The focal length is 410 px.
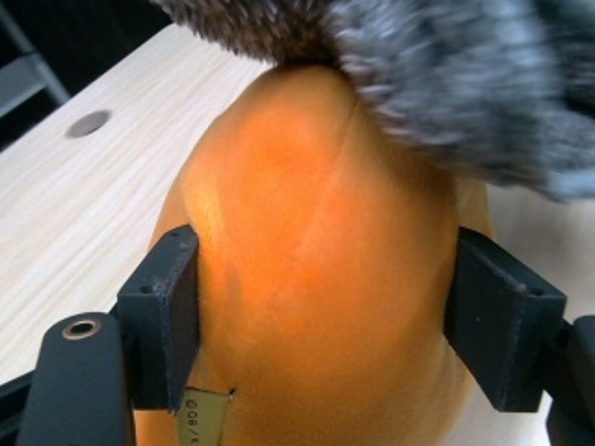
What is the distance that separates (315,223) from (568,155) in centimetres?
5.5

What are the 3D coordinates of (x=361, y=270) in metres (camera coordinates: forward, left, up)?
(0.079, -0.012, -0.009)

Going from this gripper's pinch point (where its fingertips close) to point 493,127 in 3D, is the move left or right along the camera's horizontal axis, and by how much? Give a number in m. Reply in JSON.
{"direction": "right", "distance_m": 0.032}

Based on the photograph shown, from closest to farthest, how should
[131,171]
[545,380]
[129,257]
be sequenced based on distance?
1. [545,380]
2. [129,257]
3. [131,171]

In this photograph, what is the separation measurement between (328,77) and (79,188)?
322 millimetres

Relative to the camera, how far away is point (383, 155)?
8.1 cm

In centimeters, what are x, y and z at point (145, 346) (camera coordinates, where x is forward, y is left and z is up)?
(6.8, 2.6, -2.1)

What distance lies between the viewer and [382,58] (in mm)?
72

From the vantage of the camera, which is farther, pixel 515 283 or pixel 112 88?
pixel 112 88

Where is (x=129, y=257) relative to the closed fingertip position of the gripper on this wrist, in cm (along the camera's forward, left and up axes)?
(15.5, 12.0, -1.6)

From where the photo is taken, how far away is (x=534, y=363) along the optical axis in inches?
2.84

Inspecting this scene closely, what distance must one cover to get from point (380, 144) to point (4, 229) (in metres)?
0.361

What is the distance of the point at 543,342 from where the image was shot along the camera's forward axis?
0.071 meters

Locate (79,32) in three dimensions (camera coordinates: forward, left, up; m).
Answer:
(1.685, 0.935, 0.816)

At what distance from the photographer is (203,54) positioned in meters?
0.474

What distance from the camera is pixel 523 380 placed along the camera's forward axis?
2.88 inches

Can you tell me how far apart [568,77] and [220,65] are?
16.17 inches

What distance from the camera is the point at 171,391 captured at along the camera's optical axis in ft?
0.229

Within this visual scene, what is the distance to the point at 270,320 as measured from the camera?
0.077 metres

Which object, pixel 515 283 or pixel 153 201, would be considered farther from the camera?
pixel 153 201

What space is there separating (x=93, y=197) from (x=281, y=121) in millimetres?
295

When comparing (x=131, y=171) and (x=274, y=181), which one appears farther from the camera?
(x=131, y=171)

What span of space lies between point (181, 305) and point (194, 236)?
0.062ft

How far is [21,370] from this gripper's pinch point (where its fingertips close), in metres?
0.215

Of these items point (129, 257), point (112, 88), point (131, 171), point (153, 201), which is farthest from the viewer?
point (112, 88)

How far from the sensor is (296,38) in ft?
0.285

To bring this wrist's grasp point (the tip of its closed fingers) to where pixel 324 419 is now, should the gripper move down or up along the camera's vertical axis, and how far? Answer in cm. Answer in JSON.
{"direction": "down", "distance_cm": 3.1}
